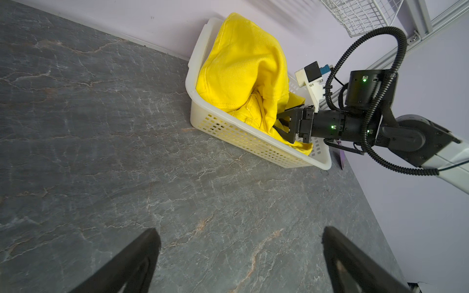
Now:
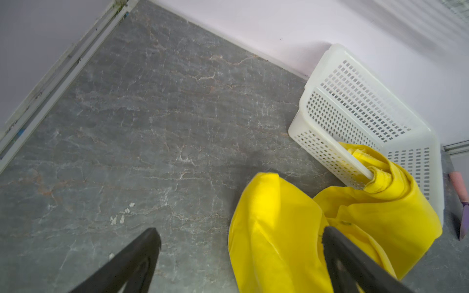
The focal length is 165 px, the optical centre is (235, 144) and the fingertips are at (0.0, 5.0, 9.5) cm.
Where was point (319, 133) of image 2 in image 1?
[218, 114]
